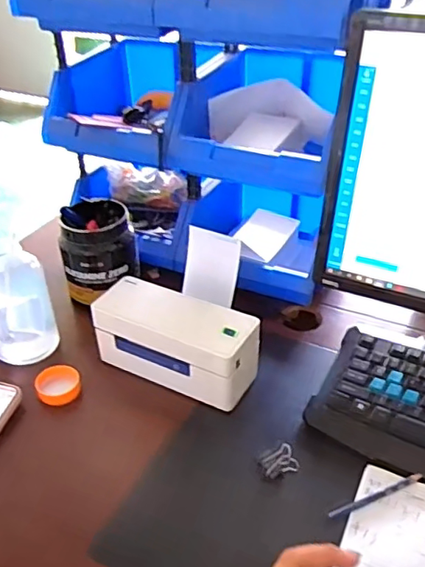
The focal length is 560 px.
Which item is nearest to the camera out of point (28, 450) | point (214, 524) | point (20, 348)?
point (214, 524)

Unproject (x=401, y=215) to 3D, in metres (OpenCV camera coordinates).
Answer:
(0.213, -0.074, 0.658)

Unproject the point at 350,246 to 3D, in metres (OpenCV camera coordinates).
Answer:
(0.166, -0.042, 0.698)

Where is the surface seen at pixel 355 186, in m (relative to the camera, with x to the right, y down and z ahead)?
(0.163, -0.109, 0.667)

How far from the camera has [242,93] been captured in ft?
2.890

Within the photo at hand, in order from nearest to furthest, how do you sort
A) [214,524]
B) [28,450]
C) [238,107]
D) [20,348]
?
[214,524]
[28,450]
[20,348]
[238,107]

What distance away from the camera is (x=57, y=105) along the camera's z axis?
87.1cm

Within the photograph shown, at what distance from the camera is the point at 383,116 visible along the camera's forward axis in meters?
0.625

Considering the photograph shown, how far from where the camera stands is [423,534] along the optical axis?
1.743ft

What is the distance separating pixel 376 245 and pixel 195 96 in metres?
0.320

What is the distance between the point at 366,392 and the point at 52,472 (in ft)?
1.285

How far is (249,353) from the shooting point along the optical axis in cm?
66.3

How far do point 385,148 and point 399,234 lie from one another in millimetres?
99

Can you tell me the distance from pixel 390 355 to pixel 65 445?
421mm

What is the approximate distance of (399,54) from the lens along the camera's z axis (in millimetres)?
603

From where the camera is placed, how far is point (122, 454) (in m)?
0.698

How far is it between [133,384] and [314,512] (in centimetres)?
29.4

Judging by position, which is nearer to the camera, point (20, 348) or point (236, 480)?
point (236, 480)

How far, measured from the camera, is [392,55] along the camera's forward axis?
1.981 feet

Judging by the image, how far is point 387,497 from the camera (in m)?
0.561

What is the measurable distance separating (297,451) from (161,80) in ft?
2.411

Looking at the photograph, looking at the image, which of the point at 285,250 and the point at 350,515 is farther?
the point at 285,250

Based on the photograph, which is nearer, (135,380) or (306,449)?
(306,449)
